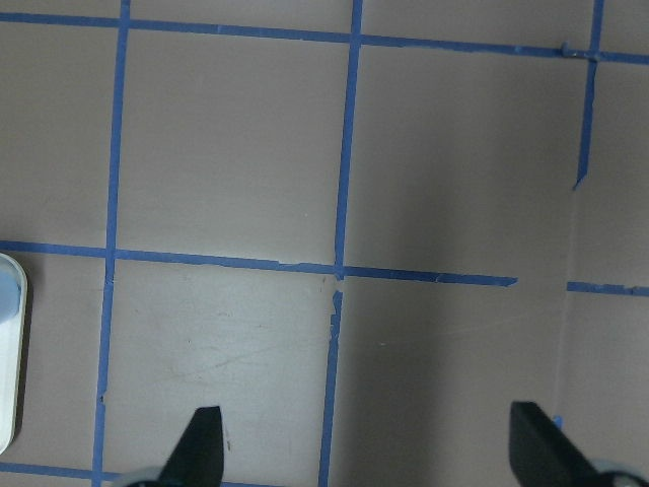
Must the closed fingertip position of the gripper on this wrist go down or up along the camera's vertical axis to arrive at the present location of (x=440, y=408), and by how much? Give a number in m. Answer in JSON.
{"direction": "down", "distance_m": 0.113}

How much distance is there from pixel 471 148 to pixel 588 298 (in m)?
0.20

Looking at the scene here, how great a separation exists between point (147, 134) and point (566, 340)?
0.48m

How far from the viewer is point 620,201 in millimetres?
483

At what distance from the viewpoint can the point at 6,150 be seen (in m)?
0.49

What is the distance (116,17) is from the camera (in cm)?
48.4

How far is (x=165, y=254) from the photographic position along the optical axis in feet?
1.61

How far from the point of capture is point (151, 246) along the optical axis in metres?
0.49

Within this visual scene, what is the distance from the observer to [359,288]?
0.49 metres

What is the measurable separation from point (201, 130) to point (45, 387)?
31.8 centimetres

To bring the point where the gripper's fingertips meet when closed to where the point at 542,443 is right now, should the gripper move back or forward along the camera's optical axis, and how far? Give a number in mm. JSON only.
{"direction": "back", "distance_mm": 37}

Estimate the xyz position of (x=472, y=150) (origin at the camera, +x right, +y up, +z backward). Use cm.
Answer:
(14.9, 9.8, -48.4)

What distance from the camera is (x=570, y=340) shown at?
48.8cm

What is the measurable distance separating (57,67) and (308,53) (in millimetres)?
262

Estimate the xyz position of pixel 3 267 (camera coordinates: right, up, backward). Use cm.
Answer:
(-33.5, -2.3, -48.5)

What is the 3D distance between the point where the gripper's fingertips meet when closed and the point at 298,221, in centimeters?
34.1

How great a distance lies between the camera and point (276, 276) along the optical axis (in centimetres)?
49.1

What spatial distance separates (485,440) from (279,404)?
21.9 cm

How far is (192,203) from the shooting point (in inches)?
19.27

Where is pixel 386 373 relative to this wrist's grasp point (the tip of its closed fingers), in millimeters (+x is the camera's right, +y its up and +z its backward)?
(50, -77, -332)

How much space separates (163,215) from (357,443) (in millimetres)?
314

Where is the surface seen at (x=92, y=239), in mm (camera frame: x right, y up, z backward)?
(-245, 6, -492)
